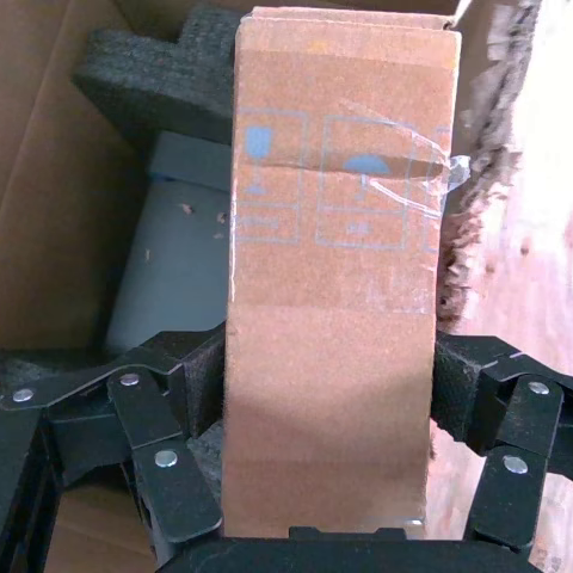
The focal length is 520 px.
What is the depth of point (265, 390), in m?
0.125
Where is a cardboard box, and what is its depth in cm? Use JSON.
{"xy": [345, 74], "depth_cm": 11.9}
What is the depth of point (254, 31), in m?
0.118
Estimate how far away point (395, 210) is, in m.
0.122
